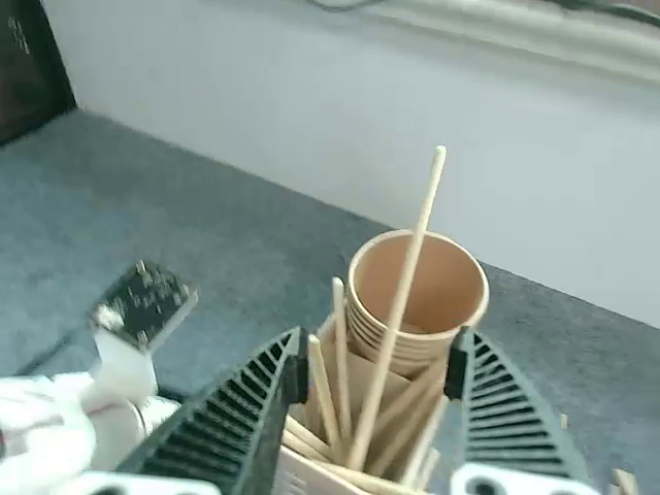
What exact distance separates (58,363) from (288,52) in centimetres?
36.5

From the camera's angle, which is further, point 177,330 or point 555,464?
point 177,330

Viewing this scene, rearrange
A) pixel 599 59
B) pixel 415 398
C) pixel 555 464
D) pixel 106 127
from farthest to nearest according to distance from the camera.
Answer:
pixel 106 127 > pixel 599 59 > pixel 415 398 > pixel 555 464

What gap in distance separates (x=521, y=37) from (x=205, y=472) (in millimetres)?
377

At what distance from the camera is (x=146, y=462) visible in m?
0.079

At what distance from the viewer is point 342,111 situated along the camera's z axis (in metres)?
0.494

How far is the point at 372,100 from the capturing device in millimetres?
469

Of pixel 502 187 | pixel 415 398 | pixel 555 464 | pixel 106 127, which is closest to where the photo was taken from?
pixel 555 464

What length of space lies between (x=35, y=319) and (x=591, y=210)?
1.732 ft

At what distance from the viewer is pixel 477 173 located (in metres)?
0.466

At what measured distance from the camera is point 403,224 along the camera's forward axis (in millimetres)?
548

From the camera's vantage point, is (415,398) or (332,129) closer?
(415,398)

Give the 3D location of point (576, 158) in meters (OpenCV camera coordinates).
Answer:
(0.206, -0.079, 0.411)

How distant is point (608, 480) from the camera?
36.2 centimetres

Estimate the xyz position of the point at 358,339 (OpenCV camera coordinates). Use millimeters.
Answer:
(9, 51, 258)

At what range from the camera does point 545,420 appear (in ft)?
0.286

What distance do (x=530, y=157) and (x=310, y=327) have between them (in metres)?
0.259

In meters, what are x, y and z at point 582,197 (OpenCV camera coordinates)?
(0.221, -0.047, 0.431)

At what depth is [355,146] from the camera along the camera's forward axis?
0.513m

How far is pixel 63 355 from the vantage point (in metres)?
0.411

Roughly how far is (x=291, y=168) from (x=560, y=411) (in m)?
0.389

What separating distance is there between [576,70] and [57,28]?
25.22 inches
